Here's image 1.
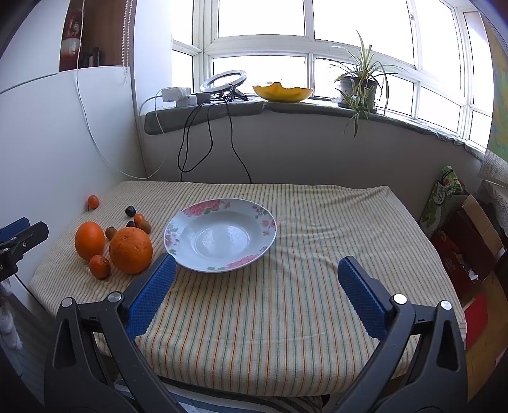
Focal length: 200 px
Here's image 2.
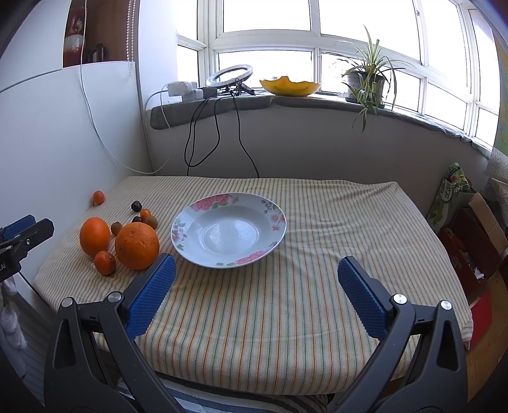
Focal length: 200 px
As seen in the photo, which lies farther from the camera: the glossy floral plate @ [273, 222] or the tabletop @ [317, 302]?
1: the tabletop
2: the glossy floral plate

2

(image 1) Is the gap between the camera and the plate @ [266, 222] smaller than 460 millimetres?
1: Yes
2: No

1

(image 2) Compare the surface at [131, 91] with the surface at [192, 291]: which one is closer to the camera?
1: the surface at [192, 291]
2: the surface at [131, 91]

1

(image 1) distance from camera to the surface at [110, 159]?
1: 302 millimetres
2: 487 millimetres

2

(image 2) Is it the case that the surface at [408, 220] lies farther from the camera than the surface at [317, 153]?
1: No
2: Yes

1

